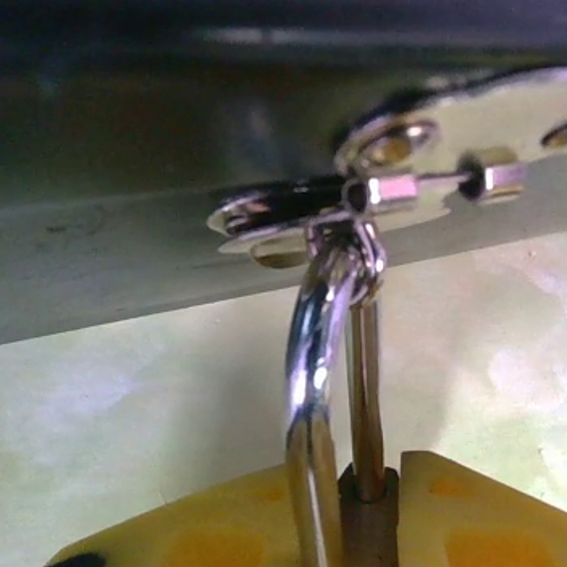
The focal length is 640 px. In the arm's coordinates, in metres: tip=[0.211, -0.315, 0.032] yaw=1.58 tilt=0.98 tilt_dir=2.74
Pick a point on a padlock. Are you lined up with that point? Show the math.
Padlock: pixel (306, 432)
Spot straight below the gripper: (351, 451)
Gap right in the picture ≈ -0.023 m
Gap up in the picture ≈ -0.001 m
Picture right, in the arm's axes = (cos(yaw), sin(yaw)) = (cos(1.58), sin(1.58)) = (-0.009, 1.000)
Picture up, in the arm's axes = (-sin(yaw), cos(yaw)) = (-1.000, -0.009)
Move = gap right × picture right + gap up × picture up = -0.023 × (-0.009, 1.000) + (-0.001) × (-1.000, -0.009) = (0.001, -0.023) m
New position = tip + move = (0.211, -0.315) + (0.001, -0.023) = (0.212, -0.338) m
Distance to move = √(0.001² + (-0.023)²) = 0.023 m
Lined up (within 0.02 m)? 0.023 ≥ 0.02, so no
